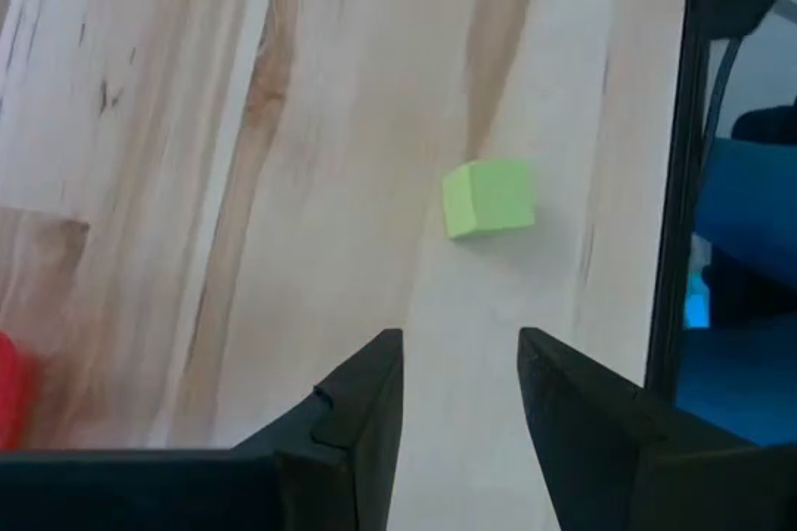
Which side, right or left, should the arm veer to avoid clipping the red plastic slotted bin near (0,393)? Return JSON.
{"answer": "right"}
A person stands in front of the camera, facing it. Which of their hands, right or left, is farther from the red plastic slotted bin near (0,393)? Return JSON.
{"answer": "left"}
